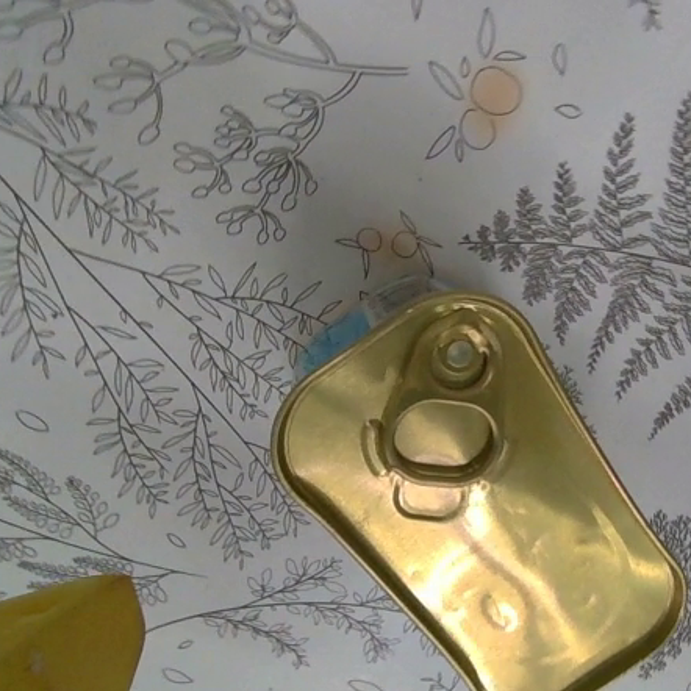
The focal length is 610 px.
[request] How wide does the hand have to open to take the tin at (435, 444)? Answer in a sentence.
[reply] The span of the tin at (435, 444) from edge to edge is 5.2 centimeters.
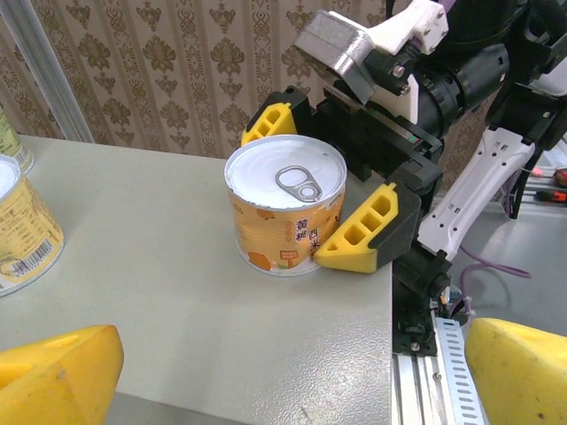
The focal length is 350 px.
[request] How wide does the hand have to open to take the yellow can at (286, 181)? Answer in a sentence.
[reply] The span of the yellow can at (286, 181) from edge to edge is 6.4 centimeters.
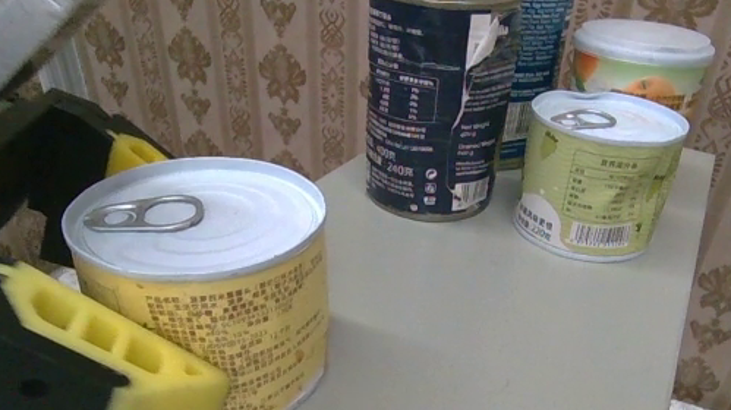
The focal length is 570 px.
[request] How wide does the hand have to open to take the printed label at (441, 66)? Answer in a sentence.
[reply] The span of the printed label at (441, 66) from edge to edge is 6.8 centimeters.
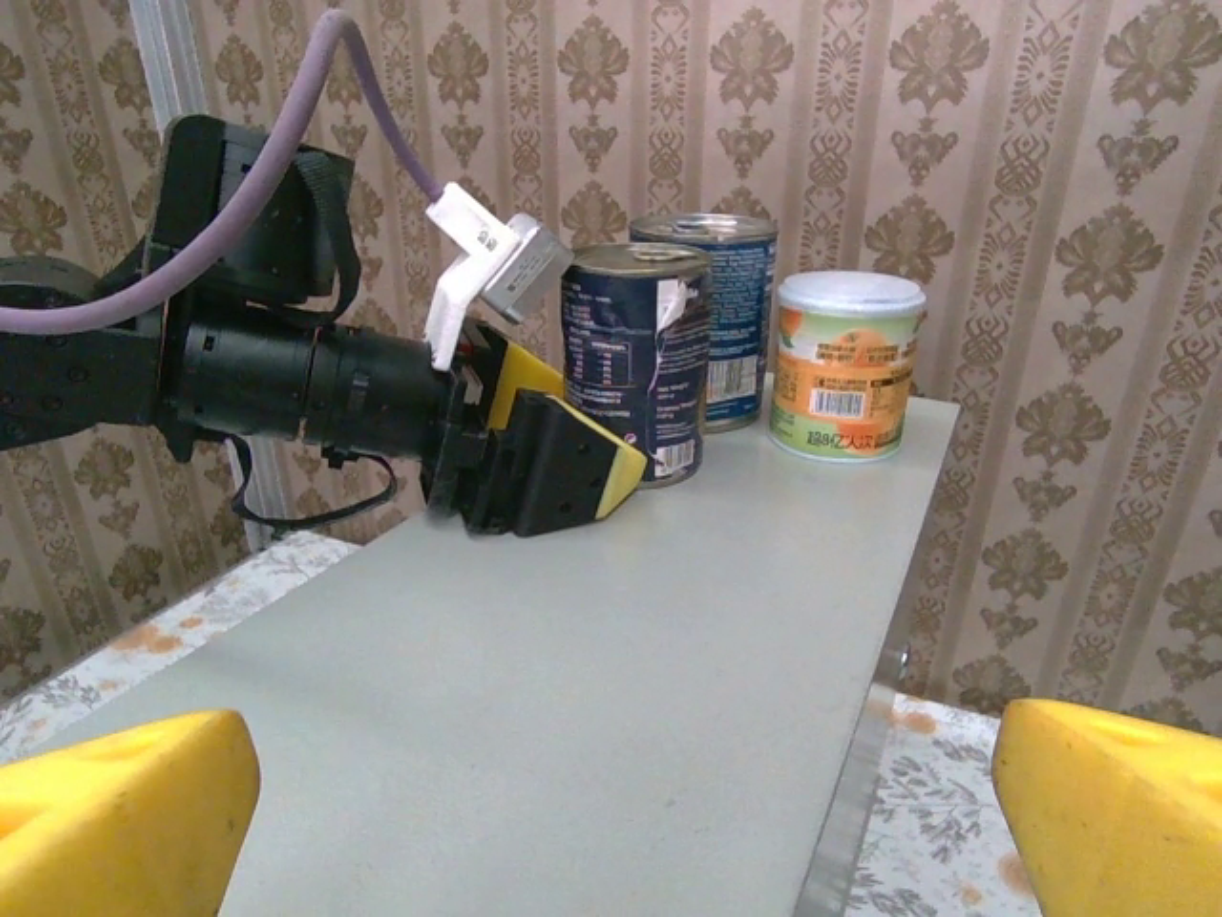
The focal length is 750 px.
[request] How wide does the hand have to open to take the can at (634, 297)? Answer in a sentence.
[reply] The span of the can at (634, 297) from edge to edge is 6.7 centimeters.
